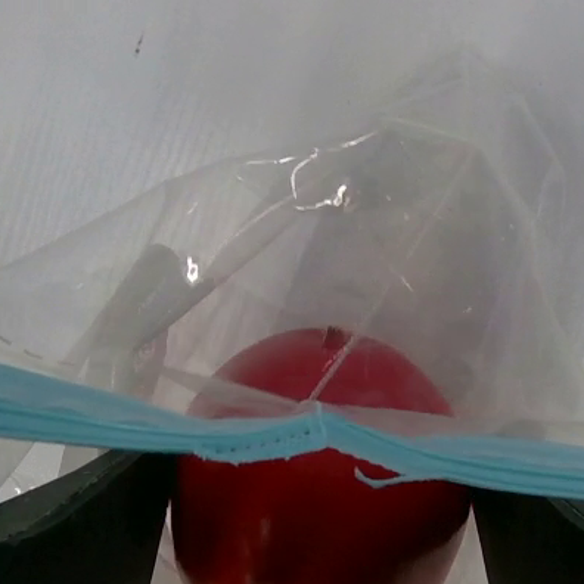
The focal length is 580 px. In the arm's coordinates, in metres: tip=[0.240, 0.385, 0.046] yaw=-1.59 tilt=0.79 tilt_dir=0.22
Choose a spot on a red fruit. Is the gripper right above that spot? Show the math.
Red fruit: pixel (319, 561)
Where the gripper would land: (318, 437)
Gap right in the image ≈ 0.009 m
Gap up in the image ≈ -0.014 m
Image right, in the arm's axes = (cos(yaw), sin(yaw)) = (cos(-1.59), sin(-1.59)) = (-0.019, -1.000)
Image up, in the arm's axes = (-sin(yaw), cos(yaw)) = (1.000, -0.019)
Move = gap right · image right + gap up · image up = 0.009 · (-0.019, -1.000) + (-0.014) · (1.000, -0.019) = (-0.014, -0.009) m
Goal = tip + move = (0.240, 0.385) + (-0.014, -0.009) = (0.226, 0.376) m
Length of the move = √((-0.014)² + (-0.009)²) = 0.017 m
Lined up (within 0.02 m)? 0.017 < 0.02, so yes
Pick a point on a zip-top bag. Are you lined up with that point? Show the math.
Zip-top bag: pixel (422, 221)
Where the gripper would land: (318, 437)
Gap right in the image ≈ 0.023 m
Gap up in the image ≈ 0.057 m
Image right, in the arm's axes = (cos(yaw), sin(yaw)) = (cos(-1.59), sin(-1.59)) = (-0.019, -1.000)
Image up, in the arm's axes = (-sin(yaw), cos(yaw)) = (1.000, -0.019)
Move = gap right · image right + gap up · image up = 0.023 · (-0.019, -1.000) + 0.057 · (1.000, -0.019) = (0.057, -0.024) m
Goal = tip + move = (0.240, 0.385) + (0.057, -0.024) = (0.297, 0.361) m
Length of the move = √(0.057² + (-0.024)²) = 0.062 m
Lined up (within 0.02 m)? 0.062 ≥ 0.02, so no
